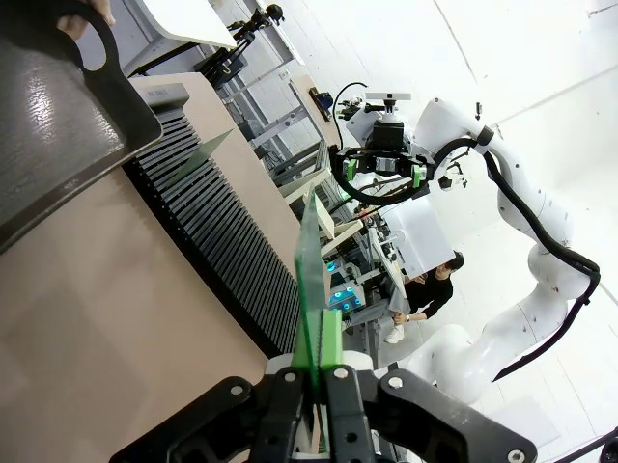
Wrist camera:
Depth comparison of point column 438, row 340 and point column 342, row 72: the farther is point column 342, row 72.
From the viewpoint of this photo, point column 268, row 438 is 0.076 m away.
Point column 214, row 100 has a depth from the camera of 0.700 m.
